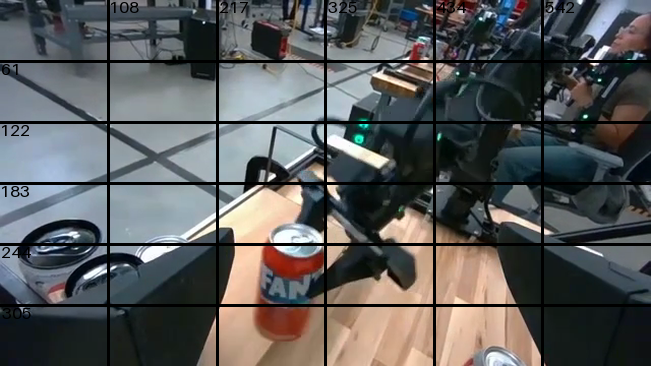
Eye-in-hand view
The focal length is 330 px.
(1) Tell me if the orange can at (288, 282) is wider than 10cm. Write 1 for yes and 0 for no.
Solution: 0
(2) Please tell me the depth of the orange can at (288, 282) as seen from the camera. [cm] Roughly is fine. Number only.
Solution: 32
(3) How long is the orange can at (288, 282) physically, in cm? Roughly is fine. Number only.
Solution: 13
